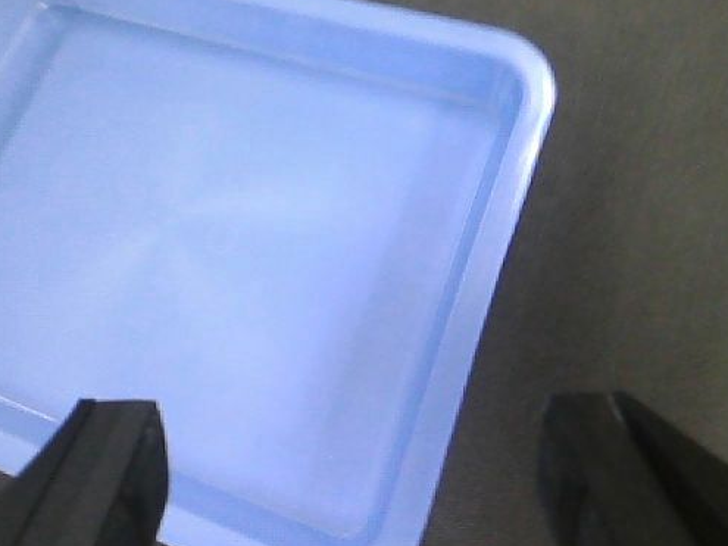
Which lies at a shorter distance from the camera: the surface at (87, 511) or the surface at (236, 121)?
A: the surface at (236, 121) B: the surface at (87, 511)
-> B
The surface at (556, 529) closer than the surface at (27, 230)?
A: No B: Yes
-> B
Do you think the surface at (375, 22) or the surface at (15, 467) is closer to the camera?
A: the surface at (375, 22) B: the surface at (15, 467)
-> B
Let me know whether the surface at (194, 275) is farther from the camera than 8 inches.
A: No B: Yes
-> B
